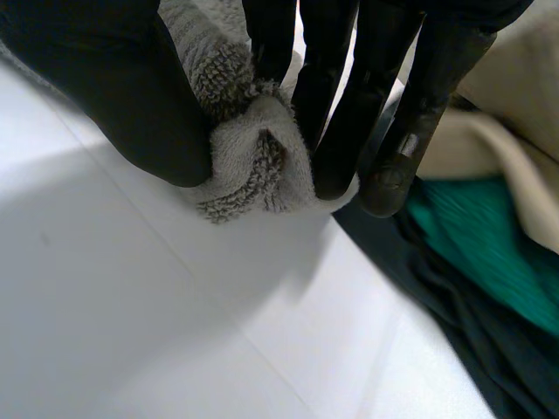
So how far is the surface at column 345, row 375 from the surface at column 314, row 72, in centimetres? About 12 cm
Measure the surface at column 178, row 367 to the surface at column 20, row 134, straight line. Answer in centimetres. About 9 cm
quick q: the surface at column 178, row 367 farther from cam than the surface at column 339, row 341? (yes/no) No
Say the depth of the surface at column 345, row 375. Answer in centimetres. About 14 cm
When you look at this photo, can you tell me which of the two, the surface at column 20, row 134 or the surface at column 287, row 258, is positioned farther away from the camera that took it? The surface at column 287, row 258
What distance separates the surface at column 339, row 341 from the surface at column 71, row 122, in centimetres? About 14 cm
